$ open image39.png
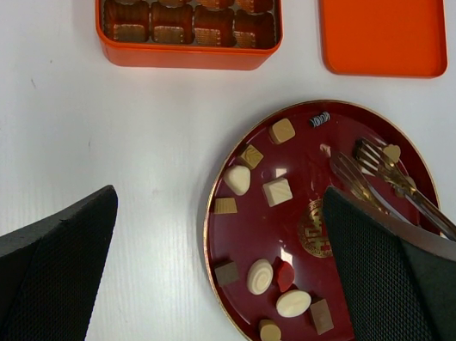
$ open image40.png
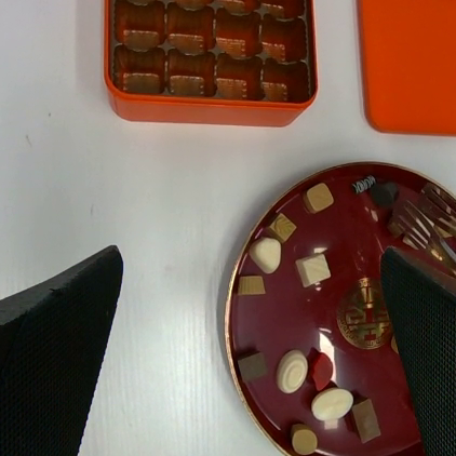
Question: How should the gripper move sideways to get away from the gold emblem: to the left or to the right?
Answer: Left.

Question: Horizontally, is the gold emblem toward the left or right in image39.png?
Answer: Right.

